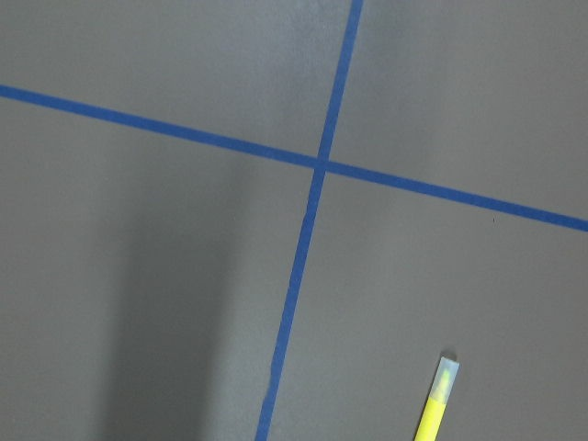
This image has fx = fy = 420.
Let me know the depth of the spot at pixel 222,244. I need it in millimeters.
~354 millimeters
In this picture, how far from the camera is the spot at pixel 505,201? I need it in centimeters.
~36.4 centimeters
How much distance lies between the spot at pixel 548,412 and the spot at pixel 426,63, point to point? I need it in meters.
~0.319 meters
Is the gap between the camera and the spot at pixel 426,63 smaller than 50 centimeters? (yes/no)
Yes
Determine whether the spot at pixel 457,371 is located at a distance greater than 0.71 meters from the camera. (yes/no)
No
